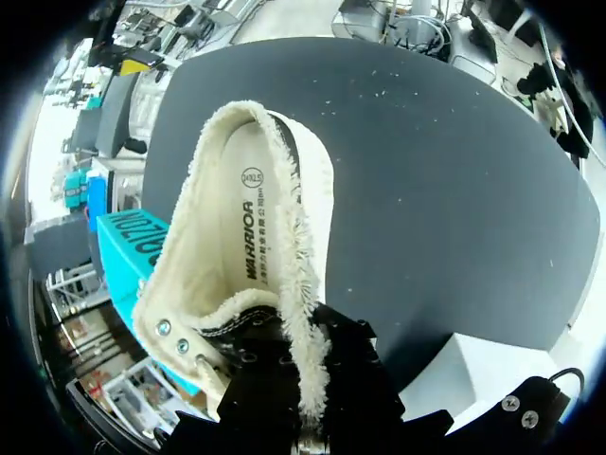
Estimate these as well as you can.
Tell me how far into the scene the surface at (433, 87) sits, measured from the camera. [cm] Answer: 17.5
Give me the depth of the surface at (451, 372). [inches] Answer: 7.0
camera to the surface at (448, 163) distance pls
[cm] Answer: 19.4
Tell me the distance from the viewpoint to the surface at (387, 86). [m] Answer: 0.196
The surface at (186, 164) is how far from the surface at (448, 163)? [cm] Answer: 44.5
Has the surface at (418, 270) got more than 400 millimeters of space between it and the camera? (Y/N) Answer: N.
